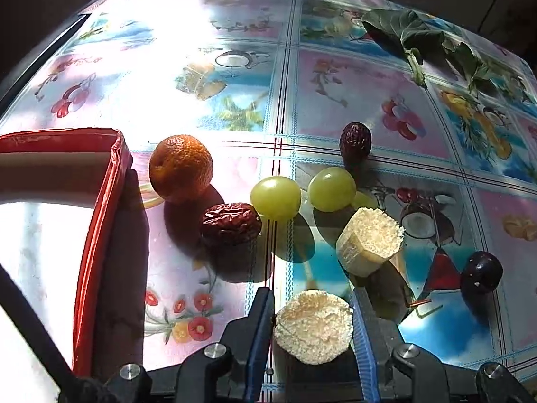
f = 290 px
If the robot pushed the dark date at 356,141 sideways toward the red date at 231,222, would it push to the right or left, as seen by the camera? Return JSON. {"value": "left"}
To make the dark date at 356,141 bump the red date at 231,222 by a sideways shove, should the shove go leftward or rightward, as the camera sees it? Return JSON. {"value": "leftward"}
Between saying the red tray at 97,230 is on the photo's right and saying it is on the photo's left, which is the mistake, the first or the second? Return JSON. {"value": "the first"}
